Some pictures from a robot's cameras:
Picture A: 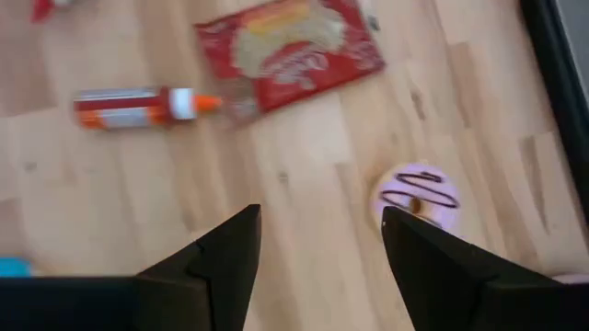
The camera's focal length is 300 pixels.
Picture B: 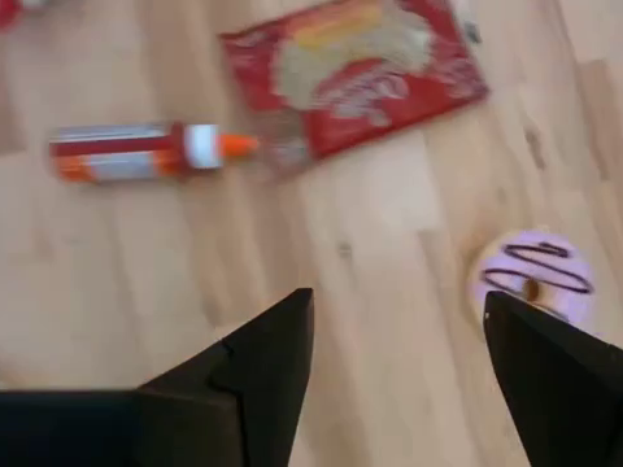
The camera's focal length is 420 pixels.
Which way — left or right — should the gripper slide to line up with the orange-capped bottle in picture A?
Left.
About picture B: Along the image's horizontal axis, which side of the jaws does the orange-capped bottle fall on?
Left.
